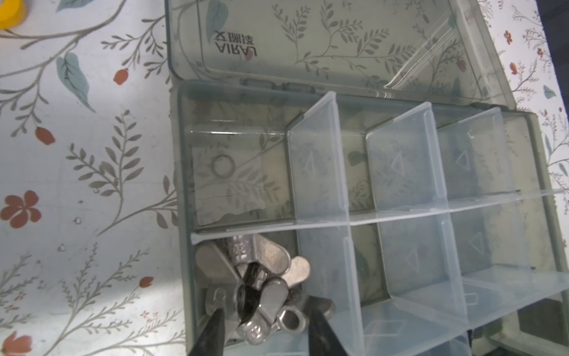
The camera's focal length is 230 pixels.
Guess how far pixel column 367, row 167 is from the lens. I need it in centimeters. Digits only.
20.0
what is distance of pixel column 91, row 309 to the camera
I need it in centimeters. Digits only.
11.0
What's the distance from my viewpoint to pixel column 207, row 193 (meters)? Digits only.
0.143
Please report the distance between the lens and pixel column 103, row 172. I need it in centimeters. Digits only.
12.2
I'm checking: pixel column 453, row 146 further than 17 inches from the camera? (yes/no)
No.
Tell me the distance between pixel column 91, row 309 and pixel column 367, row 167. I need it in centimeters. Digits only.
20.4
